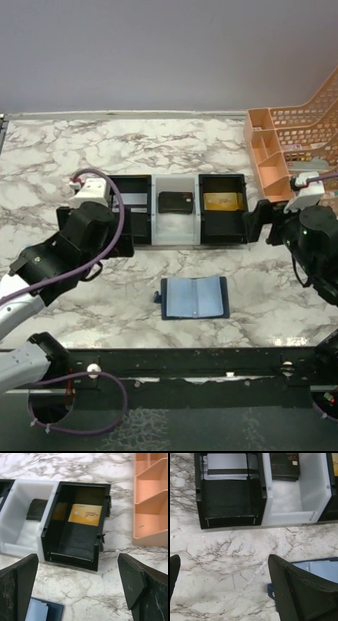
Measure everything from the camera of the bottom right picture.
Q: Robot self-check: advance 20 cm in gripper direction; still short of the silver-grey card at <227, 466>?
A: yes
